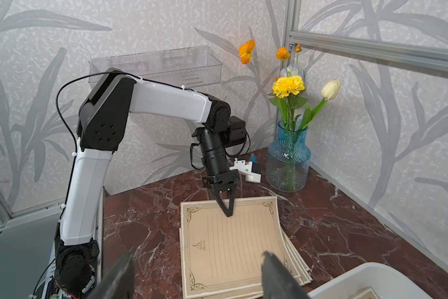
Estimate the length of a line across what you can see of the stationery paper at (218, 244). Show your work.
True size: about 25.7 cm
Endpoints: (181, 251), (282, 234)
Size in the image = sqrt((282 - 181)^2 + (251 - 234)^2) = 102 px
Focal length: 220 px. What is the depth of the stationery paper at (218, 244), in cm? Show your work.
Depth = focal length * true size / size in the image = 220 * 25.7 / 102 = 55.4 cm
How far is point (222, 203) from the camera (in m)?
0.526
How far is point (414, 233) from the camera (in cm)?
54.3
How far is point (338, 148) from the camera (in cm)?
69.6
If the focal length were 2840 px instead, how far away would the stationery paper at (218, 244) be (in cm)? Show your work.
Depth = focal length * true size / size in the image = 2840 * 25.7 / 102 = 715.6 cm
